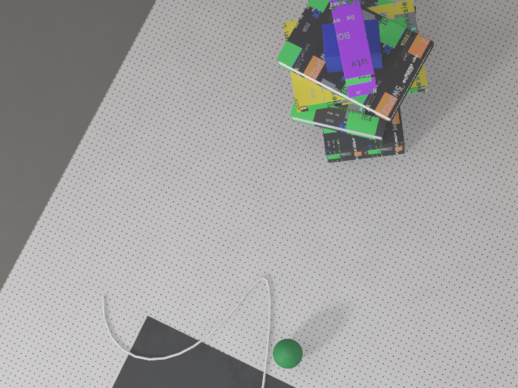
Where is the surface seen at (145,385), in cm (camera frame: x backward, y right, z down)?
(-182.0, -16.6, 28.0)

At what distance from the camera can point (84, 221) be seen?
1.876 metres

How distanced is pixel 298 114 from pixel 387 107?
13.5cm

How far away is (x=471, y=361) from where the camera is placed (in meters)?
1.771

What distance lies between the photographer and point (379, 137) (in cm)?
175.4

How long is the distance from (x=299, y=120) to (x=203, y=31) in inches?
9.53

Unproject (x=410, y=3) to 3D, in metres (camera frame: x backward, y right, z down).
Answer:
(-1.739, 0.211, -0.266)

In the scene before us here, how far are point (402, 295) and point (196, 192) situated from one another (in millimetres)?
341

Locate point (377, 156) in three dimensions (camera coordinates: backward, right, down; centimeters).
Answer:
(-183.5, 17.4, -5.5)

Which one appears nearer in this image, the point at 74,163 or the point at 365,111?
the point at 365,111

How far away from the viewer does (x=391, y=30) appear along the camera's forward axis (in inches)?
67.38

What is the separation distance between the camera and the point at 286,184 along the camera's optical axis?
72.80 inches

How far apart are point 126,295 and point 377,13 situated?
551 mm

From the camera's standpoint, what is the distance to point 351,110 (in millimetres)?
1749

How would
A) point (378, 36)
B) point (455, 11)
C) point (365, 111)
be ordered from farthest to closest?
point (455, 11) > point (365, 111) > point (378, 36)

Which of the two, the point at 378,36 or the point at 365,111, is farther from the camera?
the point at 365,111

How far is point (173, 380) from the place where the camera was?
1.817 metres

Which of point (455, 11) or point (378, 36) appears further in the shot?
point (455, 11)

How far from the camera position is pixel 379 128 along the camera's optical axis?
1.739 m

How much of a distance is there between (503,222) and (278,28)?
44.7 cm

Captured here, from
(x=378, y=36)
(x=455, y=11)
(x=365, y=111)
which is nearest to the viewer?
(x=378, y=36)

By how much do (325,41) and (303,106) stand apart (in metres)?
0.120

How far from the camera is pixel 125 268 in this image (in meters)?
1.856
